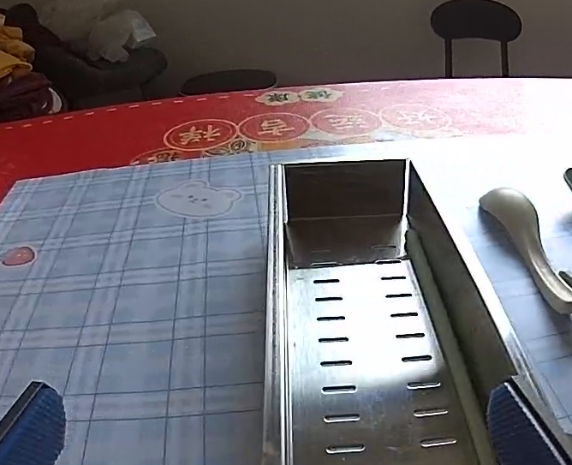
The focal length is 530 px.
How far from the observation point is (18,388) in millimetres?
224

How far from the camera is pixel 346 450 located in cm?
19.3

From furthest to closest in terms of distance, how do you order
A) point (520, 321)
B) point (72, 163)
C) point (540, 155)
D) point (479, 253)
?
point (72, 163)
point (540, 155)
point (479, 253)
point (520, 321)

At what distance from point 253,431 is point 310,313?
7.8 cm

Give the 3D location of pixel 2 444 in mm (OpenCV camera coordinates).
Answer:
(-51, 39, 80)

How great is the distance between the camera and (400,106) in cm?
55.4

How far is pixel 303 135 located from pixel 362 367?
0.299 metres

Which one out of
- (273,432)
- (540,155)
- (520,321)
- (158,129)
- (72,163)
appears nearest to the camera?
(273,432)

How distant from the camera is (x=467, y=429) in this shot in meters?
0.195

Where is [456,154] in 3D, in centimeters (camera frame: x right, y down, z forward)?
(14.7, -6.7, 43.5)

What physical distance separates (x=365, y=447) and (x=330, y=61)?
1236mm

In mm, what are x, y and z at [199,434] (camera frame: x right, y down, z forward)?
(-35, 83, 203)

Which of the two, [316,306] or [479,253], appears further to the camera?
[479,253]

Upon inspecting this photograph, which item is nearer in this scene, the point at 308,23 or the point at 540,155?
the point at 540,155

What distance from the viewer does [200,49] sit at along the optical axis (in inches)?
49.35

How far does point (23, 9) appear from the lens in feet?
3.242

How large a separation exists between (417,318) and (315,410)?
77mm

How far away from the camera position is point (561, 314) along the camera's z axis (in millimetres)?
250

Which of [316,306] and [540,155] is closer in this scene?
[316,306]

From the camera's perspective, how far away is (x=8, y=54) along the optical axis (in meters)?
0.799

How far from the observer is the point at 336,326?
256mm

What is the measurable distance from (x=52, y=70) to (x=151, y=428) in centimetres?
90.6

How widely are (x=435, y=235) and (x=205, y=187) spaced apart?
0.190 meters
